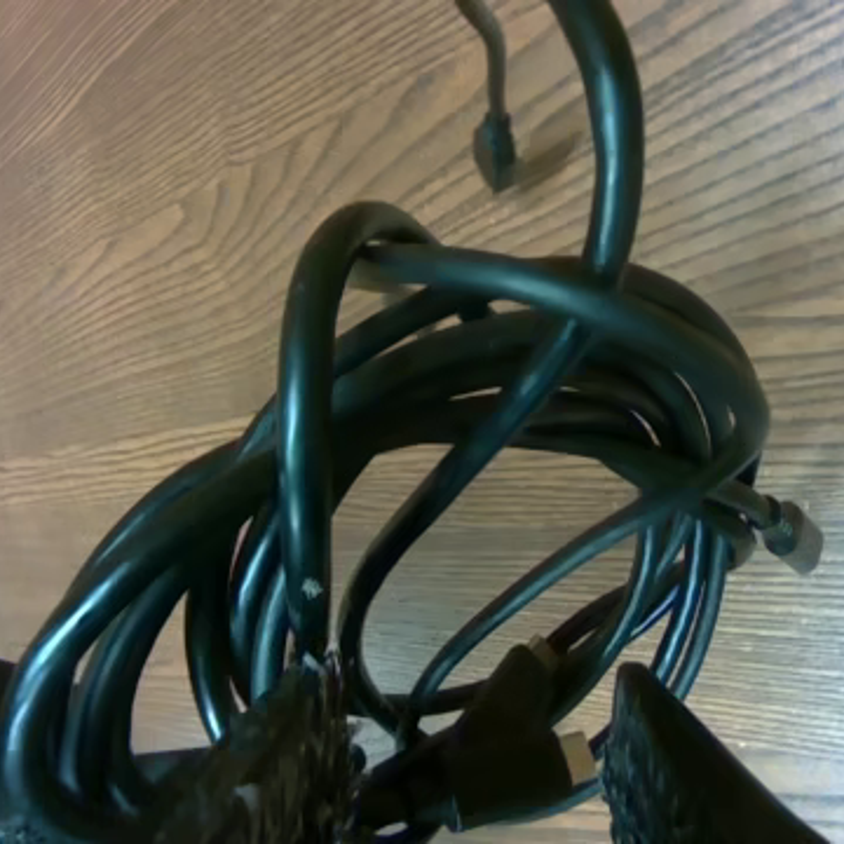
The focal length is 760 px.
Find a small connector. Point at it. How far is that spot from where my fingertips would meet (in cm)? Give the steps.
Where the fingertips would meet: pixel (484, 697), depth: about 9.5 cm
Small connector: pixel (495, 153), depth: about 28.9 cm
Forward = object depth - fingertip depth = 28.9 - 9.5 = 19.4 cm
Right of the fingertips: about 0.4 cm
Down from the fingertips: about -13.5 cm
Distance = sqrt(forward^2 + right^2 + down^2) = sqrt(19.4^2 + 0.4^2 + (-13.5)^2) = 23.6 cm
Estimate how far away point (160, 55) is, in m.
0.396
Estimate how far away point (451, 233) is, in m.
0.314
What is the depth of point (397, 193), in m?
0.325
